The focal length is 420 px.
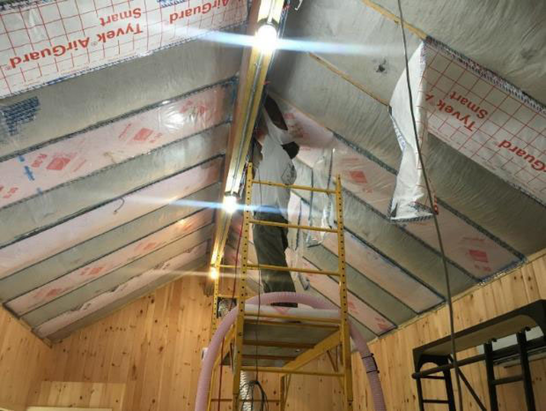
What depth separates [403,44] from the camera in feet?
6.73

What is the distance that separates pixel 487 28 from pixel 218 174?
284 cm

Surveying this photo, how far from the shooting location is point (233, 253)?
20.4ft

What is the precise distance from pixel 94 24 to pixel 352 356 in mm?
5053

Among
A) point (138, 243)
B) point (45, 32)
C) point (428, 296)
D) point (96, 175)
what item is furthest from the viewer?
point (138, 243)

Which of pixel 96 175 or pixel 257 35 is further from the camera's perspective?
pixel 96 175

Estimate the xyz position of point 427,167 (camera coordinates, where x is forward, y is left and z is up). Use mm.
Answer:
(2484, -904, 220)

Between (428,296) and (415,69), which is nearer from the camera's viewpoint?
(415,69)

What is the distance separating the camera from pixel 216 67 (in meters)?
2.65

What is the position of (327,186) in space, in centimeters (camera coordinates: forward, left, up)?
(324, -41, 14)

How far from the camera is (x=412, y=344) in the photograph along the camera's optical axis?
13.5 ft

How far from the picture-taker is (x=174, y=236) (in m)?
4.96

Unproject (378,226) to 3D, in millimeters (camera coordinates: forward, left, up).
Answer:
(3383, -842, -171)

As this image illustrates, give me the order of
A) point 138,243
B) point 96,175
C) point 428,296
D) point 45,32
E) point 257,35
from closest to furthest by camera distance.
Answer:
point 45,32 → point 257,35 → point 96,175 → point 428,296 → point 138,243

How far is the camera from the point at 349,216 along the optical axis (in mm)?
3490

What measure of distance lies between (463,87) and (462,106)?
11 centimetres

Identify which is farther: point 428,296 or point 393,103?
point 428,296

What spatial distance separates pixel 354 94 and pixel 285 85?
526 mm

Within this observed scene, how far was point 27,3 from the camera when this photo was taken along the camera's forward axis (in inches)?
65.7

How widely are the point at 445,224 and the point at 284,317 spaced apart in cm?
136

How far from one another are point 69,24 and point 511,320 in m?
2.41

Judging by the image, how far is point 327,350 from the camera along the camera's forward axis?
2.56 metres

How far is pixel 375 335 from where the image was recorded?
4.92 metres
